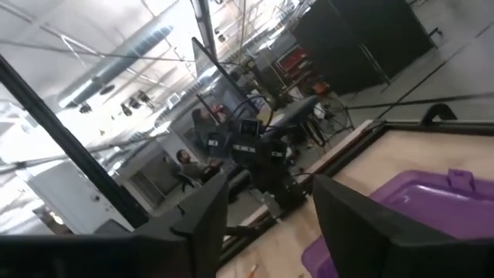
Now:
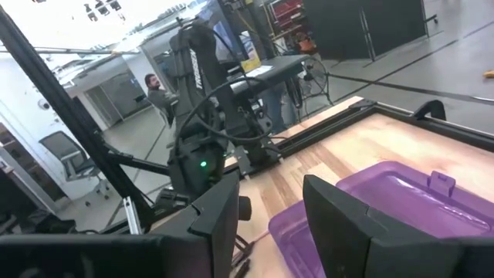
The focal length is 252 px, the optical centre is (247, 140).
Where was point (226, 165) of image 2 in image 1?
[259, 215]
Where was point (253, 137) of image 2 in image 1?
[276, 179]
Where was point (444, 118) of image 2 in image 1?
[455, 118]
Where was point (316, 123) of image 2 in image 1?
[334, 154]
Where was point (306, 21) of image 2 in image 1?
[314, 66]
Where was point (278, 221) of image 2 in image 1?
[311, 253]
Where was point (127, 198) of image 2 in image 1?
hidden
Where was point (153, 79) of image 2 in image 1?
[184, 153]
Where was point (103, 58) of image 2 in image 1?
[140, 145]
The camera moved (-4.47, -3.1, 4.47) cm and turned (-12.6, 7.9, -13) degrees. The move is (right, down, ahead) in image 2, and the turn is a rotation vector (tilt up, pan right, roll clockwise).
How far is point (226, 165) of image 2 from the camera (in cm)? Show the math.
In image 1: (259, 215)
Lens distortion: small
Without the rotation = (259, 215) rotated by (12.6, -7.9, 13) degrees = (214, 155)
Parallax in x = 214 − 226 = -12 px
Pixels from centre = 214 − 247 = -33 px
Depth = (focal length × move right − pixels from centre × move ahead) / parallax = (252 × (-4.47) − (-33) × 4.47) / (-12) = (-1126.44 − (-147.51)) / (-12) = -978.93 / (-12) = 81.6 cm
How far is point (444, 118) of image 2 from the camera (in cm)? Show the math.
In image 1: (455, 118)
Lens distortion: small
Without the rotation = (455, 118) rotated by (12.6, -7.9, 13) degrees = (412, 107)
Parallax in x = 412 − 444 = -32 px
Pixels from centre = 412 − 247 = 165 px
Depth = (focal length × move right − pixels from centre × move ahead) / parallax = (252 × (-4.47) − 165 × 4.47) / (-32) = (-1126.44 − 737.55) / (-32) = -1863.99 / (-32) = 58.2 cm
